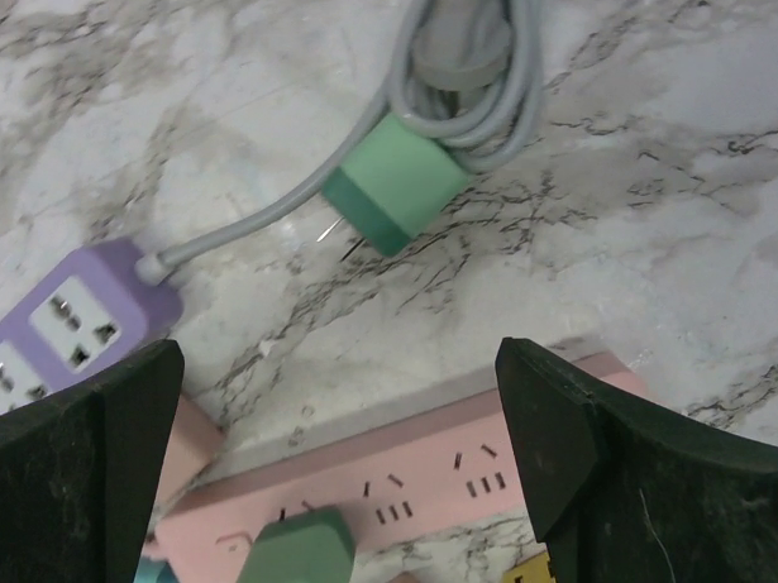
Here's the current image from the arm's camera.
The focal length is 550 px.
Working right-to-left across the frame, which of the green plug at pixel (x=396, y=178) and the purple power strip at pixel (x=91, y=314) gets handled last, the green plug at pixel (x=396, y=178) or the purple power strip at pixel (x=91, y=314)?
A. the green plug
B. the purple power strip
B
A person facing the same way as the camera: which side of the purple power strip at pixel (x=91, y=314) is the pink power strip at pixel (x=419, y=476) on for them, right or left?
A. left
B. right
B
